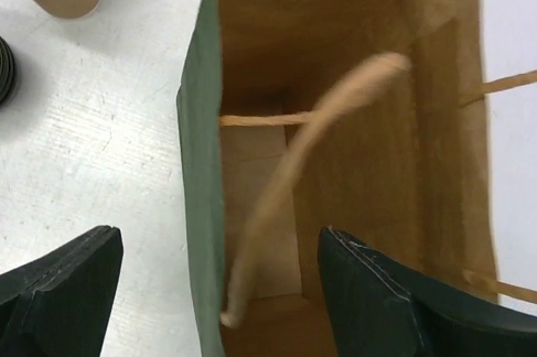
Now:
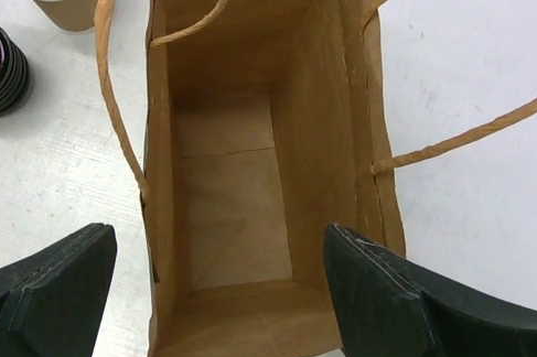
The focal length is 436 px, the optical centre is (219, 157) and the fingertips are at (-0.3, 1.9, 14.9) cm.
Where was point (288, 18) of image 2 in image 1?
[330, 39]
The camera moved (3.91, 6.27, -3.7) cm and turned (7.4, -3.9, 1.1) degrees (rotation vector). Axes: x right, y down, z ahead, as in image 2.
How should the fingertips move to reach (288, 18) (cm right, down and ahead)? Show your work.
Match in image 1: (330, 39)
Lens distortion: small
With the camera's turn undone = (330, 39) rotated by (-7.4, 3.9, -1.1) degrees = (357, 94)
Disparity in y = 94 - 18 = 76 px
Pixels from centre = 94 - 157 = -63 px
Depth = (focal length * move down - pixels from centre * move ahead) / disparity = (436 * 6.27 - (-63) * (-3.7)) / 76 = (2733.72 - 233.1) / 76 = 2500.62 / 76 = 32.9 cm
Right of the camera = (x - centre x) * depth / focal length = (288 - 219) * 32.9 / 436 = 5.2 cm
Down from the camera = (y - centre y) * depth / focal length = (18 - 157) * 32.9 / 436 = -10.5 cm
From the fingertips = (right, down, depth) - fingertips = (5.2, -10.5, 32.9) - (-0.3, 1.9, 14.9) = (5.5, -12.4, 18.0) cm
Between the fingers? no
